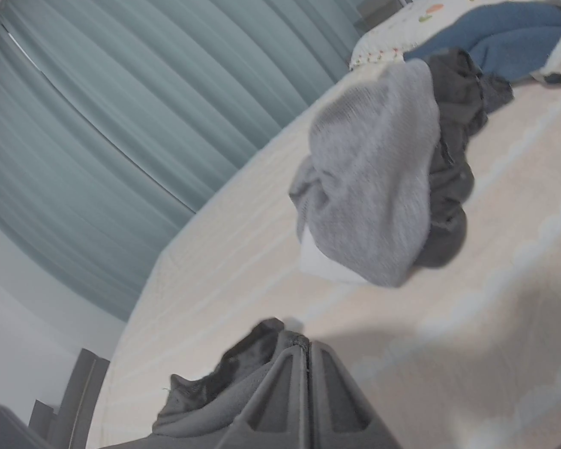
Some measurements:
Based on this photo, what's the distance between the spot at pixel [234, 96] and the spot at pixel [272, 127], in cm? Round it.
29 centimeters

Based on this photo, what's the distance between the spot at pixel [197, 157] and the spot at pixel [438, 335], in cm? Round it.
145 centimeters

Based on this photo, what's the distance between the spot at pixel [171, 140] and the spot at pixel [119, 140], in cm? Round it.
36 centimeters

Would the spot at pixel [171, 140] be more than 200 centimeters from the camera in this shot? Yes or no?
no

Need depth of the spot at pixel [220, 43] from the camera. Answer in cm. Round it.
101 centimeters

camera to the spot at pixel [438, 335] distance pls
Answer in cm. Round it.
12 centimeters

